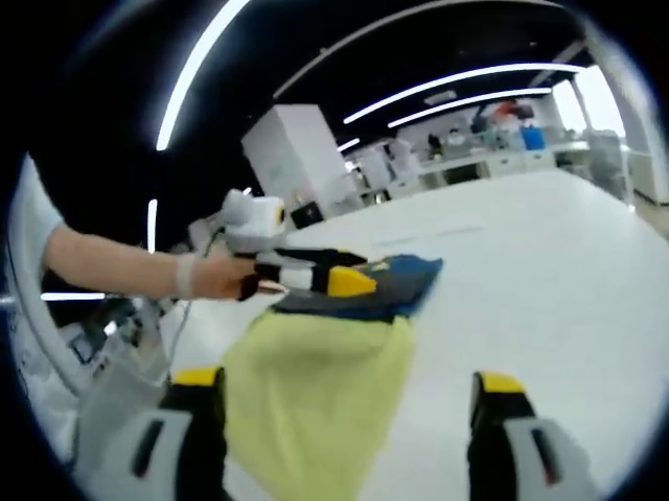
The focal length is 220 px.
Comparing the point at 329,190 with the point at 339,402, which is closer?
the point at 339,402

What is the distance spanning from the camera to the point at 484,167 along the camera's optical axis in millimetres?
1883

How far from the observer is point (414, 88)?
10.854 ft

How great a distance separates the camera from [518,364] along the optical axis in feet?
0.437

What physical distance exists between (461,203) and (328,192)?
255.2 cm

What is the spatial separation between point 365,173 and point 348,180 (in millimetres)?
259

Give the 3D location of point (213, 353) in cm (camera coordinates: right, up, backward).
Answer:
(-28.0, -17.8, -38.4)

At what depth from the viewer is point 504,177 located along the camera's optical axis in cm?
70.7

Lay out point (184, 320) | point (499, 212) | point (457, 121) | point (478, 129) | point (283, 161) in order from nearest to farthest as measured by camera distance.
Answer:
point (499, 212)
point (184, 320)
point (283, 161)
point (478, 129)
point (457, 121)

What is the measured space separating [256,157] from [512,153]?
135.22 inches

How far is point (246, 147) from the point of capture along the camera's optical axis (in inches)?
113.19

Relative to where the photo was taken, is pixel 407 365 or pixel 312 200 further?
pixel 312 200

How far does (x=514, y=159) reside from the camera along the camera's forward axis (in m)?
1.454

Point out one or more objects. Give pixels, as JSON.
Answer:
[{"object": "white table", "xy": [544, 261]}]

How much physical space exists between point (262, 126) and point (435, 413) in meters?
3.529

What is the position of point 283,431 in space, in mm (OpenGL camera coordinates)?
(-62, -164, -172)

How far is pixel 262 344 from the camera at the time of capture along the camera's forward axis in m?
0.341

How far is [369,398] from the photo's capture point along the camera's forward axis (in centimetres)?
17.9
